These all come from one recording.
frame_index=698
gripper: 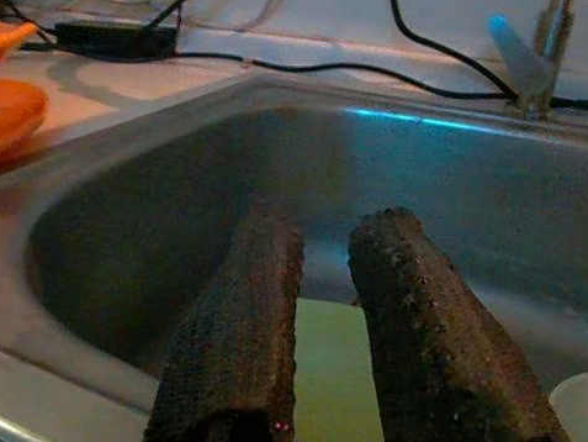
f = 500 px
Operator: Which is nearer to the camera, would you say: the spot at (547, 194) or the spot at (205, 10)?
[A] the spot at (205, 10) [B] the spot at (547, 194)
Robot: [B]
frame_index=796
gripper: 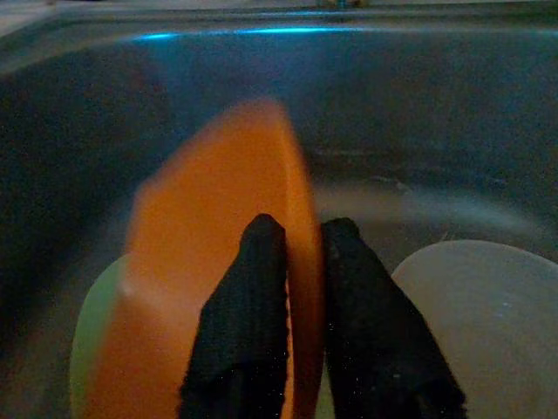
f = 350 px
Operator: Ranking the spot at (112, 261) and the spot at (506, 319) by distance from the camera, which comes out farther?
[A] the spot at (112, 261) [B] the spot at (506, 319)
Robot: [A]
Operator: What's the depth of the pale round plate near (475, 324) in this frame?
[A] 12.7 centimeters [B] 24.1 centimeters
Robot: [B]
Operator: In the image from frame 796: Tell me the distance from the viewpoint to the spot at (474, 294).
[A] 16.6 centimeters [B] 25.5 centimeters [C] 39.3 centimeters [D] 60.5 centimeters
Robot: [B]
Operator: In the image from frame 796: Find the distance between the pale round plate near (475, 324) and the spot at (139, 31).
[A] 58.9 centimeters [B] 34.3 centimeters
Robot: [B]
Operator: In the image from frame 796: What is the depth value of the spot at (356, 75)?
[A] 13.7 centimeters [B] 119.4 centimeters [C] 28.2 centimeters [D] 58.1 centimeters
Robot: [C]
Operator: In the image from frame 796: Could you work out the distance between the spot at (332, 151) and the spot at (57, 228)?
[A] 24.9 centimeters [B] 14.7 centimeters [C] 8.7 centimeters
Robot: [A]
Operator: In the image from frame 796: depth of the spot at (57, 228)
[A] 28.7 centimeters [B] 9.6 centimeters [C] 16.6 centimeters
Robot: [A]
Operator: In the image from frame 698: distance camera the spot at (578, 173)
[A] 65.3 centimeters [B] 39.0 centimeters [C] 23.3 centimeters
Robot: [B]
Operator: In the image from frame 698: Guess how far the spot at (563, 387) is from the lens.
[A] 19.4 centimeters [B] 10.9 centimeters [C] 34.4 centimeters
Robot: [C]
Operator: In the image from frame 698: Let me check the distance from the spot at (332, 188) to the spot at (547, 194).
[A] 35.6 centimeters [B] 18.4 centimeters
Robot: [B]
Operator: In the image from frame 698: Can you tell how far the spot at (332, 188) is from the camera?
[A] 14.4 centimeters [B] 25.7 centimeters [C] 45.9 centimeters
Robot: [C]
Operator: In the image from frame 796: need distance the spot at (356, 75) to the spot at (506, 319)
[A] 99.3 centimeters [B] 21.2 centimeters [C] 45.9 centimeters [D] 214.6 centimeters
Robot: [B]
